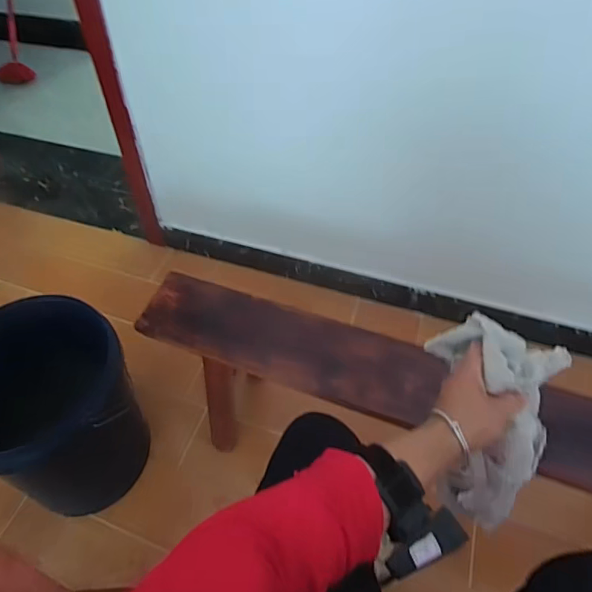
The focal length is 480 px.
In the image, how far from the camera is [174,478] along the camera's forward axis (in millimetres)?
1011

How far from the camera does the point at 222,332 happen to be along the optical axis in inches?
34.23

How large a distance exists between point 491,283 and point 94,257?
115.9 centimetres

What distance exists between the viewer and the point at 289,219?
1195mm

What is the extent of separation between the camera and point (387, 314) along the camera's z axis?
1269mm

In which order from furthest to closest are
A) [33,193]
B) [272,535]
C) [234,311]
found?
[33,193]
[234,311]
[272,535]

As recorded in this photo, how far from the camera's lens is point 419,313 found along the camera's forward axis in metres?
1.292

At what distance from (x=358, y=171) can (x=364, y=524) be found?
33.27 inches

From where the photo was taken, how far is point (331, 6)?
0.916 meters

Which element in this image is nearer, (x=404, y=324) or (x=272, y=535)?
(x=272, y=535)

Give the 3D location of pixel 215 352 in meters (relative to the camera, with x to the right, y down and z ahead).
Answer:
(-0.147, 0.100, 0.864)

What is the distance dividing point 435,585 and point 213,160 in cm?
99.3

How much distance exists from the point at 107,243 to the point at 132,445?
2.487ft

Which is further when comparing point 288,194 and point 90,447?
point 288,194

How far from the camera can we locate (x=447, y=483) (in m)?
0.547

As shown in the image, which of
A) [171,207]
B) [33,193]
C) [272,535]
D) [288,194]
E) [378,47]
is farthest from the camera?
[33,193]

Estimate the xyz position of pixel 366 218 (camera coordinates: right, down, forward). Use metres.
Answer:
(0.167, -0.188, 1.148)

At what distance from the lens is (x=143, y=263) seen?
4.755 ft

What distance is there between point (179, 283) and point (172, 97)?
466mm

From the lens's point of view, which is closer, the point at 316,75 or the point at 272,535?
the point at 272,535

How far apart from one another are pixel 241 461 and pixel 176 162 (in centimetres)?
74.5

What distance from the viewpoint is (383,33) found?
950 mm

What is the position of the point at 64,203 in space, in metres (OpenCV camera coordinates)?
(-0.807, -0.323, 1.585)
